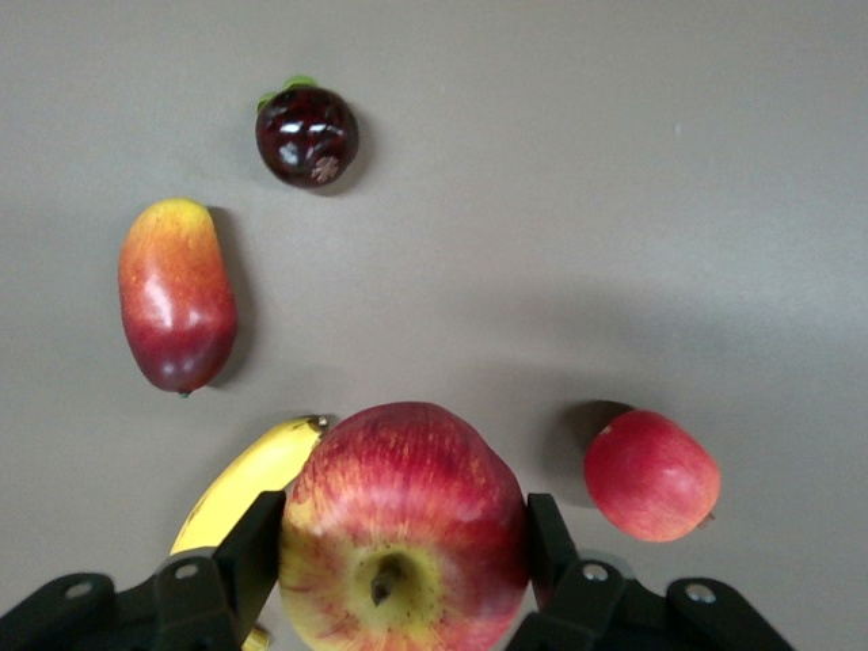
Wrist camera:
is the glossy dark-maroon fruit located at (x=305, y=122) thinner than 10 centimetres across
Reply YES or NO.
YES
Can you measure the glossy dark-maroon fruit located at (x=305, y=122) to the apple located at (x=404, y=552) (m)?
Close to 0.251 metres.
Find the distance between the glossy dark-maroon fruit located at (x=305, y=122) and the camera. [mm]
Close to 298 millimetres.
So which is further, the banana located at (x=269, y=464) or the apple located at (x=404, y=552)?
The banana, by depth.
